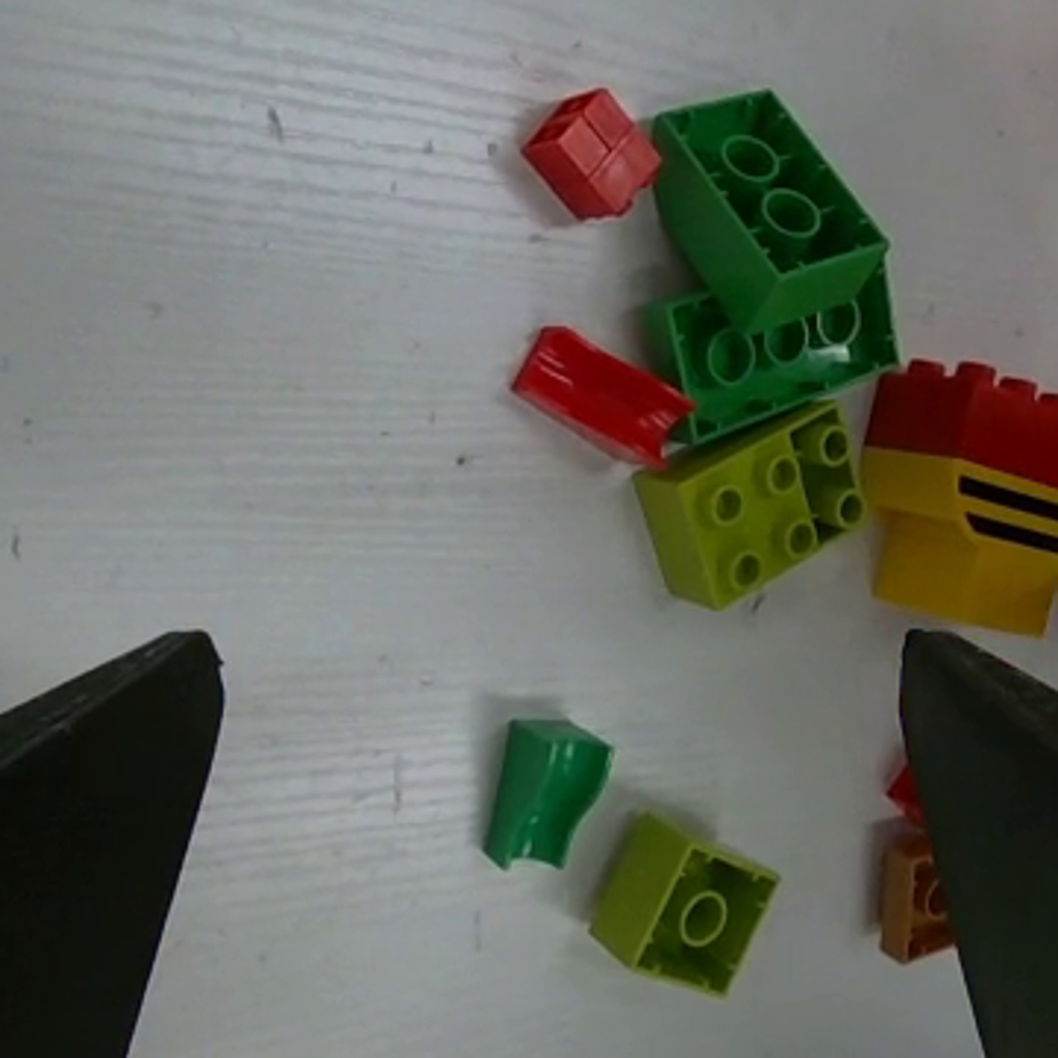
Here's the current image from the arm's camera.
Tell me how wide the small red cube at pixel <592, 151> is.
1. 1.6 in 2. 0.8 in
2
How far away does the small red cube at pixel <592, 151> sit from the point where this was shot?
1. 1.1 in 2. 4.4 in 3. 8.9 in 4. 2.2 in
3
